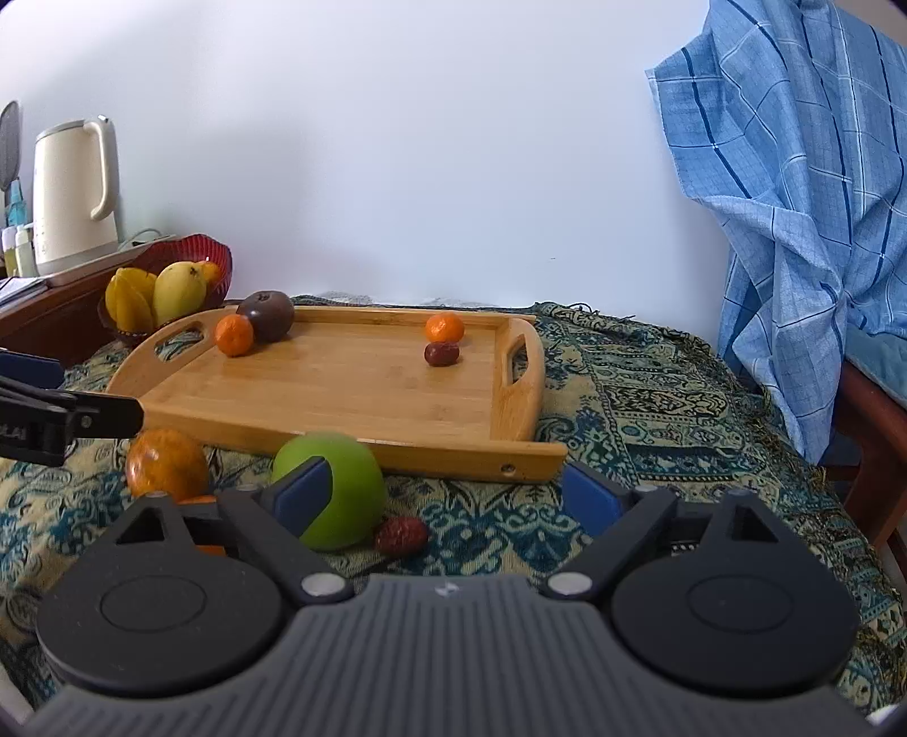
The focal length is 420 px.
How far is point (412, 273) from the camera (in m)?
0.666
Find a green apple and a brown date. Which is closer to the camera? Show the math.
Green apple: at (354, 510), depth ≈ 17.5 cm
Brown date: at (439, 354), depth ≈ 36.0 cm
Compare the depths: 17.5 < 36.0
Closer to the camera: green apple
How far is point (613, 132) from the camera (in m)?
0.534
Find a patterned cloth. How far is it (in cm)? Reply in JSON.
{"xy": [640, 402], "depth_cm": 32.6}
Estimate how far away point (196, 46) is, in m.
0.526
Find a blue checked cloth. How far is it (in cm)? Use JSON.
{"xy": [763, 126], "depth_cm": 38.5}
